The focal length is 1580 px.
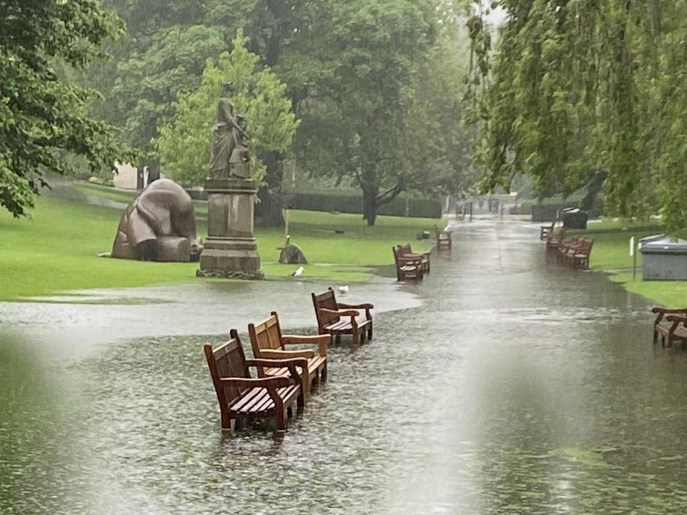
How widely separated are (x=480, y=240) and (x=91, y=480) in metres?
63.8

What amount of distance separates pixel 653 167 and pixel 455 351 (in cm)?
702

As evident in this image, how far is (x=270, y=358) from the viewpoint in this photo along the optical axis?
16788 mm

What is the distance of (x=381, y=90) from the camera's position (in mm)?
78319

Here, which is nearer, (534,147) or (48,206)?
(534,147)

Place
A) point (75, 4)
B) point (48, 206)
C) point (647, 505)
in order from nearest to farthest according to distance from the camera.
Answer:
point (647, 505) < point (75, 4) < point (48, 206)

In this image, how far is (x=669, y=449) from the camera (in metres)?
13.7

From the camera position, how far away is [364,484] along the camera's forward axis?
1199cm

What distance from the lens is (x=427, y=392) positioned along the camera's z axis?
57.9ft

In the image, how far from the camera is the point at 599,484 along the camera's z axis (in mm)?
12030

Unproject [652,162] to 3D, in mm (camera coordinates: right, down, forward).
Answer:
(5206, -1608, 26748)

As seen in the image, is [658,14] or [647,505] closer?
[647,505]

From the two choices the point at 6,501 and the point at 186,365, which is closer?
the point at 6,501

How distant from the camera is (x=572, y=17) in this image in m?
19.7

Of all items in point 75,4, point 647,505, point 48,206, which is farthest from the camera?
point 48,206

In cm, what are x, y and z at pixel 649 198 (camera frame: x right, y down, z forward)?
(744, -142, 3859)

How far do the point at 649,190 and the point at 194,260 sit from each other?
1961 centimetres

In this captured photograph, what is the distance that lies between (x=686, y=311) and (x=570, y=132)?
4940mm

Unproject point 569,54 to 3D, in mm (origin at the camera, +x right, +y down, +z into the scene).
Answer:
(2801, -2521, 19736)

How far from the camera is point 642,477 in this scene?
40.4 ft

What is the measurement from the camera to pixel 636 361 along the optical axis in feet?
69.6

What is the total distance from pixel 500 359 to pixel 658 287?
18024 mm

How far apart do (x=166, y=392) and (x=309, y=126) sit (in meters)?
62.5
